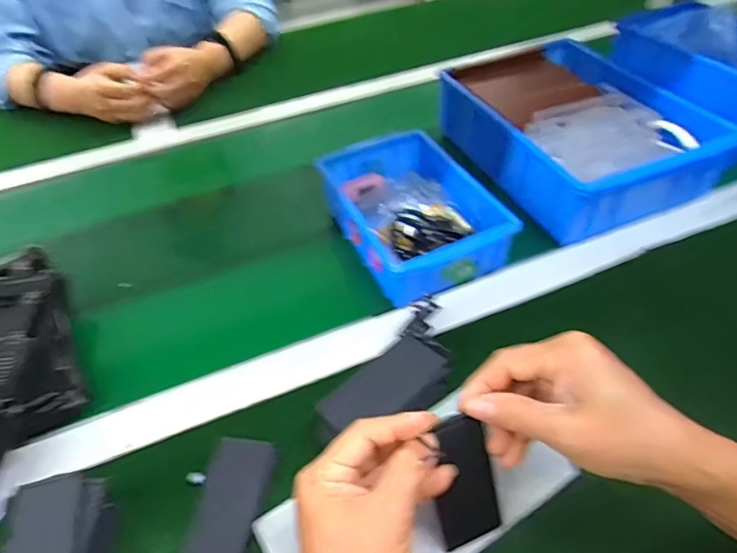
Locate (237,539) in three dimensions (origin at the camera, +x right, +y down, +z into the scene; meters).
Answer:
(-0.089, 0.178, 0.339)

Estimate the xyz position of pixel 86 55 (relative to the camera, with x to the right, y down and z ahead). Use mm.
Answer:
(-517, -405, 917)

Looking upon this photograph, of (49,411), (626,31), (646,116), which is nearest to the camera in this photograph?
(49,411)

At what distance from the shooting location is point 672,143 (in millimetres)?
538

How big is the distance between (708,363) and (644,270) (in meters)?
0.13

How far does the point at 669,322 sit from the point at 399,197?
0.38 meters

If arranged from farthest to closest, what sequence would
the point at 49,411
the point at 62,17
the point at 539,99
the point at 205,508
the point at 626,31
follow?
the point at 62,17 → the point at 539,99 → the point at 626,31 → the point at 49,411 → the point at 205,508

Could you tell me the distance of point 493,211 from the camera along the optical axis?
0.49m

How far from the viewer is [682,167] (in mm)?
547

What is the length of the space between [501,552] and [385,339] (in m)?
0.18

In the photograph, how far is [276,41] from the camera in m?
0.91

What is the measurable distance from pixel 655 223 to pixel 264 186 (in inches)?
30.46

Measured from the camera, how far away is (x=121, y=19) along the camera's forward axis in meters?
0.90

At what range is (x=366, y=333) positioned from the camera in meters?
0.45

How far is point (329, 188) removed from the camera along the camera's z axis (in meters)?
0.54

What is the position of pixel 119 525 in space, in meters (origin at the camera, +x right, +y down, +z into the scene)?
(-0.175, 0.175, 0.351)

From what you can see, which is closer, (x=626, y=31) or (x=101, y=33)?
(x=626, y=31)

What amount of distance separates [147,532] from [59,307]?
0.788 ft

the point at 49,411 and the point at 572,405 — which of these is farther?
the point at 49,411

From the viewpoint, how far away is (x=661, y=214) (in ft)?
1.91

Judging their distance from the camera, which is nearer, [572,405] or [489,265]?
[572,405]

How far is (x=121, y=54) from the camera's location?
36.46 inches

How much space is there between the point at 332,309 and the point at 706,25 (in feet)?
1.97
